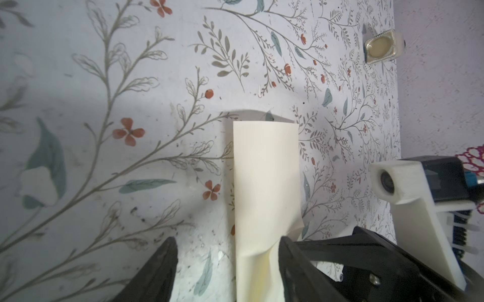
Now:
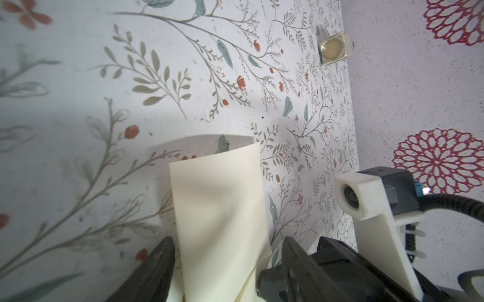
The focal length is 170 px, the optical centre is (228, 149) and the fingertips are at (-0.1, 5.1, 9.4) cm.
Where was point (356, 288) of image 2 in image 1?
[387, 266]
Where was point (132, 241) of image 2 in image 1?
[204, 172]
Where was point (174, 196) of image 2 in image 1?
[233, 148]
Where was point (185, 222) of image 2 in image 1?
[239, 168]
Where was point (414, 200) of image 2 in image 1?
[461, 188]
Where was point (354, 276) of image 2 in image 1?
[386, 255]
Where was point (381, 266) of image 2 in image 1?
[419, 256]
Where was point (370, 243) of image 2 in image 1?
[408, 231]
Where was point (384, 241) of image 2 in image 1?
[423, 229]
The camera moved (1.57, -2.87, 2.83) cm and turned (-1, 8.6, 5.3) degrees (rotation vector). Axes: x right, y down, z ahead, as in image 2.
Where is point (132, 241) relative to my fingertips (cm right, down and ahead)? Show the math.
In image 1: (204, 172)
Lens distortion: small
With the camera's turn undone = (204, 172) rotated by (1, -8.6, -5.3) degrees = (180, 173)
Shift in y = 173 - 241 = -68 px
Pixels from centre = 173 - 149 = 24 px
Depth = (focal length × move down - pixels from centre × move ahead) / shift = (170 × (-2.87) - 24 × 2.83) / (-68) = (-487.9 - 67.92) / (-68) = -555.82 / (-68) = 8.2 cm
Right of the camera ≈ -4.6 cm
Down from the camera ≈ 4.2 cm
From the fingertips = (right, down, depth) - fingertips = (-4.6, 4.2, 8.2) - (-0.1, 5.1, 9.4) = (-4.5, -0.9, -1.2) cm
Would closing now pinch that exact spot? maybe
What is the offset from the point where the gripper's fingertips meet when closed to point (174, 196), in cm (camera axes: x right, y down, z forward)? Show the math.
In image 1: (233, 148)
Lens distortion: small
With the camera's turn undone = (233, 148) rotated by (1, -8.6, -5.3) degrees = (207, 146)
Shift in y = 146 - 196 = -50 px
Pixels from centre = 146 - 149 = -3 px
Depth = (focal length × move down - pixels from centre × move ahead) / shift = (170 × (-2.87) - (-3) × 2.83) / (-50) = (-487.9 - (-8.49)) / (-50) = -479.41 / (-50) = 9.6 cm
Right of the camera ≈ -3.0 cm
Down from the camera ≈ 2.5 cm
From the fingertips = (right, down, depth) - fingertips = (-3.0, 2.5, 9.6) - (-0.1, 5.1, 9.4) = (-2.9, -2.6, 0.2) cm
Would closing now pinch that exact spot? no
